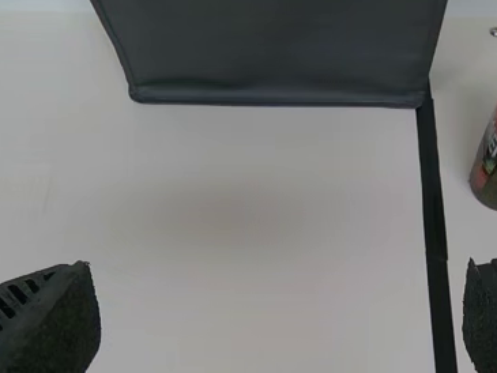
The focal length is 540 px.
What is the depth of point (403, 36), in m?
0.47
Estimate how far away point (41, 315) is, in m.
0.09
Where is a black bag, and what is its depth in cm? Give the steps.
Position in the image: (223, 10)
Endpoints: (97, 11), (443, 11)
Apparent size = 443 − 97 = 346 px
Physical size ≈ 29.3 cm
Distance = focal length × physical size / apparent size = 540 × 29.3 / 346 = 45.7 cm
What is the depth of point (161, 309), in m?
0.45
